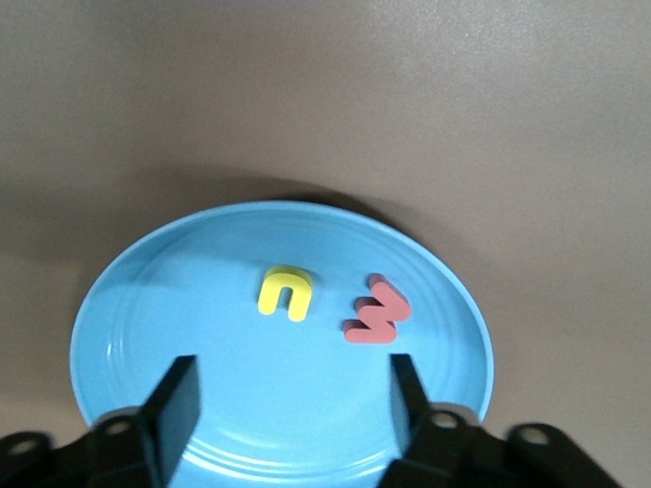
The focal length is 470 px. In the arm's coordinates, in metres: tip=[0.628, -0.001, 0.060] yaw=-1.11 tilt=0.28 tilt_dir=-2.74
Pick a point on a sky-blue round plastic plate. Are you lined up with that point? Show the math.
Sky-blue round plastic plate: pixel (296, 412)
Going straight down, the gripper lands at: (301, 289)
Error right in the image ≈ -0.005 m
Error up in the image ≈ -0.085 m
Image right, in the arm's axes = (cos(yaw), sin(yaw)) = (cos(-1.11), sin(-1.11)) = (0.445, -0.896)
Image up, in the arm's axes = (-sin(yaw), cos(yaw)) = (0.896, 0.445)
Move = error right * image right + error up * image up = -0.005 * (0.445, -0.896) + (-0.085) * (0.896, 0.445) = (-0.078, -0.033) m
Target = tip + move = (0.628, -0.001) + (-0.078, -0.033) = (0.550, -0.034) m
Length of the move = sqrt((-0.078)^2 + (-0.033)^2) = 0.085 m
Lined up (within 0.02 m)? 0.085 >= 0.02, so no
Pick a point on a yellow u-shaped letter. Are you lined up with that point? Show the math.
Yellow u-shaped letter: pixel (282, 277)
Going straight down, the gripper lands at: (301, 289)
Error right in the image ≈ -0.008 m
Error up in the image ≈ 0.006 m
Image right, in the arm's axes = (cos(yaw), sin(yaw)) = (cos(-1.11), sin(-1.11)) = (0.445, -0.896)
Image up, in the arm's axes = (-sin(yaw), cos(yaw)) = (0.896, 0.445)
Move = error right * image right + error up * image up = -0.008 * (0.445, -0.896) + 0.006 * (0.896, 0.445) = (0.002, 0.010) m
Target = tip + move = (0.628, -0.001) + (0.002, 0.010) = (0.630, 0.009) m
Length of the move = sqrt(0.002^2 + 0.010^2) = 0.010 m
Lined up (within 0.02 m)? 0.010 < 0.02, so yes
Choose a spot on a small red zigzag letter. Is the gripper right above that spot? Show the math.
Small red zigzag letter: pixel (387, 308)
Going straight down, the gripper lands at: (301, 289)
Error right in the image ≈ 0.040 m
Error up in the image ≈ -0.012 m
Image right, in the arm's axes = (cos(yaw), sin(yaw)) = (cos(-1.11), sin(-1.11)) = (0.445, -0.896)
Image up, in the arm's axes = (-sin(yaw), cos(yaw)) = (0.896, 0.445)
Move = error right * image right + error up * image up = 0.040 * (0.445, -0.896) + (-0.012) * (0.896, 0.445) = (0.007, -0.041) m
Target = tip + move = (0.628, -0.001) + (0.007, -0.041) = (0.635, -0.042) m
Length of the move = sqrt(0.007^2 + (-0.041)^2) = 0.042 m
Lined up (within 0.02 m)? 0.042 >= 0.02, so no
